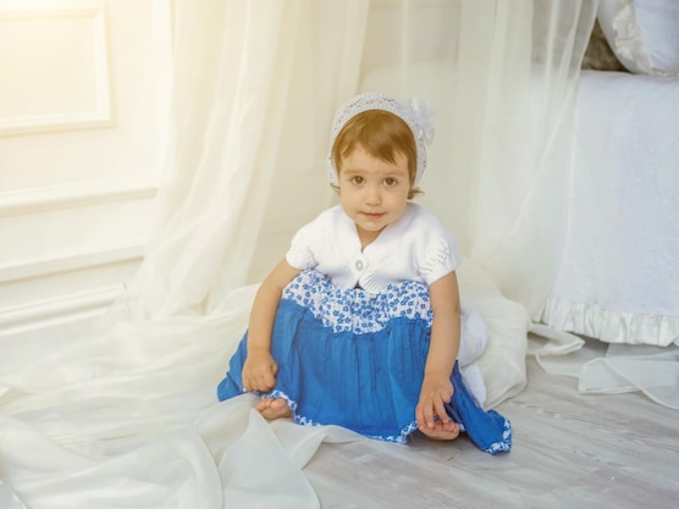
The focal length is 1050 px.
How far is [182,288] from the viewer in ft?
6.81

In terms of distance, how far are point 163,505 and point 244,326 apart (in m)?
0.66

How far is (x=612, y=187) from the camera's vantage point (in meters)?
2.12

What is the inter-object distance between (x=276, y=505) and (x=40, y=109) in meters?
1.02

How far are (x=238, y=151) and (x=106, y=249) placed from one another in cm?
35

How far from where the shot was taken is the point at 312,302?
5.88ft

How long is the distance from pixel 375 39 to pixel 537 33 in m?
0.35

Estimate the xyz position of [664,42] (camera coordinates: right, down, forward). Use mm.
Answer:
(708, -462, 2270)

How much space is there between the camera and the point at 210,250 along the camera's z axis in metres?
2.08

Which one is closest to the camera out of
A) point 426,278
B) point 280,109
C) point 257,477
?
point 257,477

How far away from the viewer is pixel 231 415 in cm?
168

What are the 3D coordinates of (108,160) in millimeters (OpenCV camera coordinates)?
(-476, -193, 2154)

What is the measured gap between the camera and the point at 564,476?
1.56m

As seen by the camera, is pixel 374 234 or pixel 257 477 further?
pixel 374 234

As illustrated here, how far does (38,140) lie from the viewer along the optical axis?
2050 millimetres

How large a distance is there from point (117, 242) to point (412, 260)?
698mm

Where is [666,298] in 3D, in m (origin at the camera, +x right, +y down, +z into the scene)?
(0.64, 0.09, 2.04)

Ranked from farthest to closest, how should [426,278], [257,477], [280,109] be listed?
1. [280,109]
2. [426,278]
3. [257,477]

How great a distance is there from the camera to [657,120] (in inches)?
80.8

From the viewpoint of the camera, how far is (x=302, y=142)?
225 cm

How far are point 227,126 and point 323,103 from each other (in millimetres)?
250

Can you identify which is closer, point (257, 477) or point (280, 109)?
point (257, 477)
